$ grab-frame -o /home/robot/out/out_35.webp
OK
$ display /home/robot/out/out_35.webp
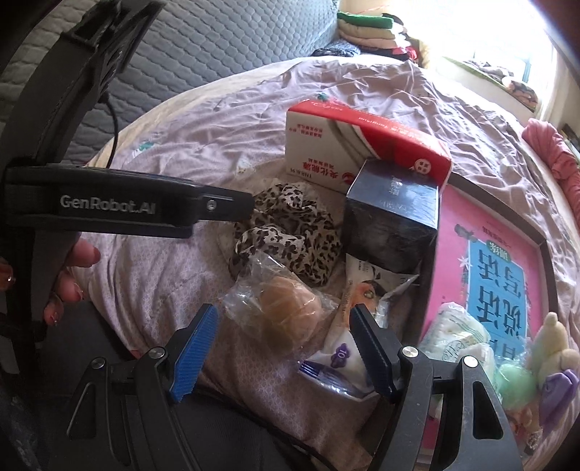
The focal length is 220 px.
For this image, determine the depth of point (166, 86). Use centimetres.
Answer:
43.2
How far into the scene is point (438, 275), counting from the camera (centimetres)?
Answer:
17.1
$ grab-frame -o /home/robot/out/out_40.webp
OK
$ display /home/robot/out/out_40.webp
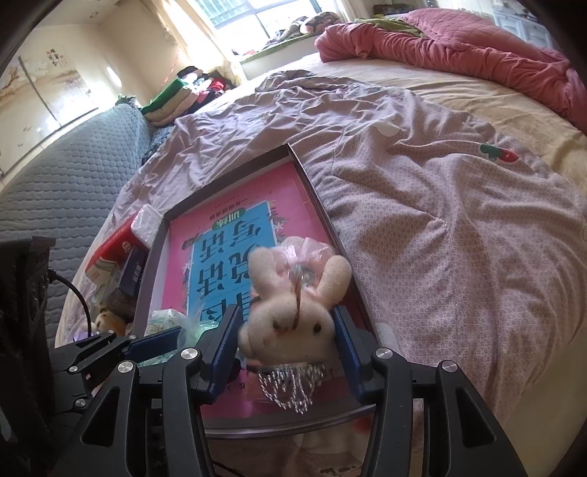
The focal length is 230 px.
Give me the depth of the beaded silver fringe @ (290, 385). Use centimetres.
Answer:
9.4
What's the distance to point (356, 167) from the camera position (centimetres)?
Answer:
21.5
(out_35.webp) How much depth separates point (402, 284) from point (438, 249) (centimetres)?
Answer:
2.7
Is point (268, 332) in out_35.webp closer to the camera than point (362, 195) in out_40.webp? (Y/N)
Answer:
Y.
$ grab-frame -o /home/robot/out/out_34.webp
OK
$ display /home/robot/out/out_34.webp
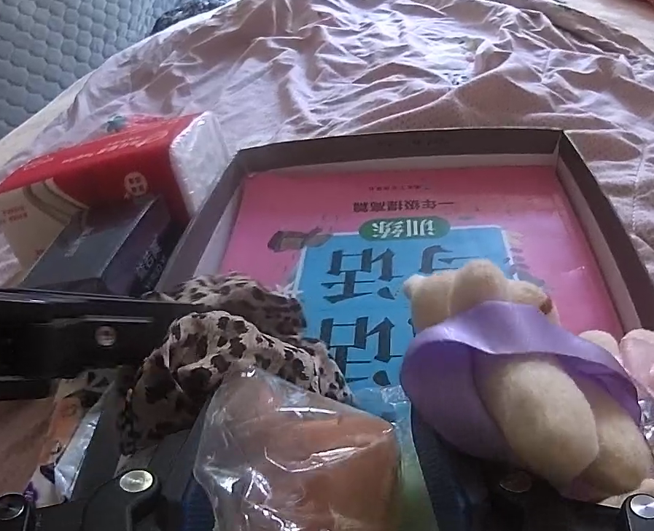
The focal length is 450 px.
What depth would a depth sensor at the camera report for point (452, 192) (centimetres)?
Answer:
26.9
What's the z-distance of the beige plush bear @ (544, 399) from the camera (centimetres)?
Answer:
7.0
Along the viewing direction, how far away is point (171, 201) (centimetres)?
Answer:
24.3
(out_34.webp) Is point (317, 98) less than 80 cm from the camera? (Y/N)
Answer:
Y.
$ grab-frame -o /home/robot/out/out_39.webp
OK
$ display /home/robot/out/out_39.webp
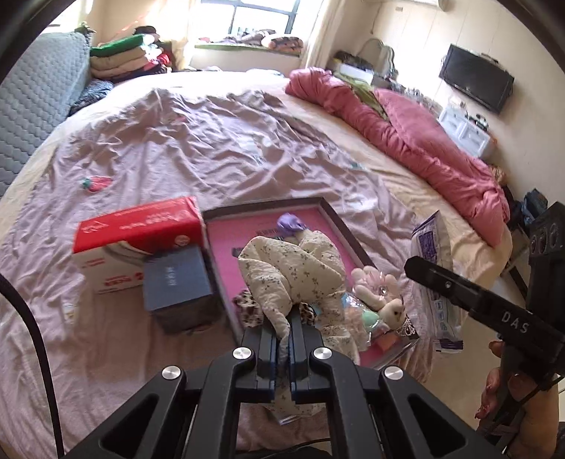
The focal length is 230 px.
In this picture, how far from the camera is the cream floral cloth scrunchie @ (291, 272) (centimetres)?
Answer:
11.0
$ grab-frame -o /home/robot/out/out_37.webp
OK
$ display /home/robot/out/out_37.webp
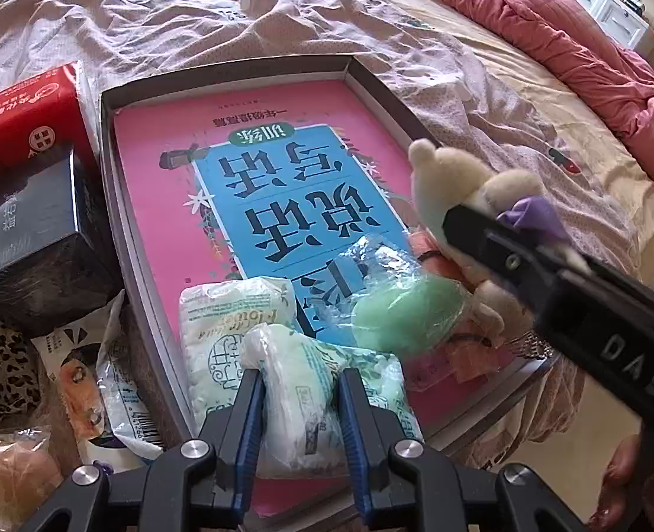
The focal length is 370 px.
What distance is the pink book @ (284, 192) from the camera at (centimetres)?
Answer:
23.3
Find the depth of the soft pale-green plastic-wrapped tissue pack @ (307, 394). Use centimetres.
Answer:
10.8
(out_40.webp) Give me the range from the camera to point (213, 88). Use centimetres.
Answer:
164.0
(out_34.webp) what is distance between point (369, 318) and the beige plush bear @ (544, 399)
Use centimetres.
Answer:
14.2
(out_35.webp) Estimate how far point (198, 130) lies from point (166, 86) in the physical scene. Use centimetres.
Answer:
32.5
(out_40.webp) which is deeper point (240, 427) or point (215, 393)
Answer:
point (240, 427)
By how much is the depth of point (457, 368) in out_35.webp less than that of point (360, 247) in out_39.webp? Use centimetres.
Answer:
29.1
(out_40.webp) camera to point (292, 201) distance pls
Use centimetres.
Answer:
24.6
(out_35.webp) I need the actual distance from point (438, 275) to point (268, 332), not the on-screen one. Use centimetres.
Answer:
15.8
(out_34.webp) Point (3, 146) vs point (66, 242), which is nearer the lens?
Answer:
point (66, 242)
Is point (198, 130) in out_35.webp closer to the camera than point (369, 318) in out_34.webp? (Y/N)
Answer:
N.
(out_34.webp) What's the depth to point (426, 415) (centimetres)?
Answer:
8.9
